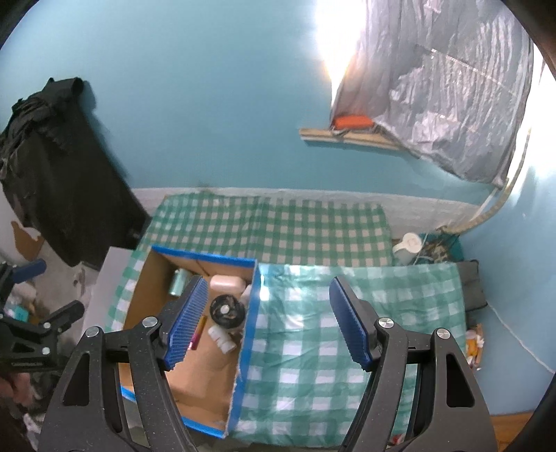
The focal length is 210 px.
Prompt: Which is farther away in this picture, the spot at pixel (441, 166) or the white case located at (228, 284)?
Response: The spot at pixel (441, 166) is further.

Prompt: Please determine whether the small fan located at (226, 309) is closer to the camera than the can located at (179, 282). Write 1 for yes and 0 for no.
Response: 1

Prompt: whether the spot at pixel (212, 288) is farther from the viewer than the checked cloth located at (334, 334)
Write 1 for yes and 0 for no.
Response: 1

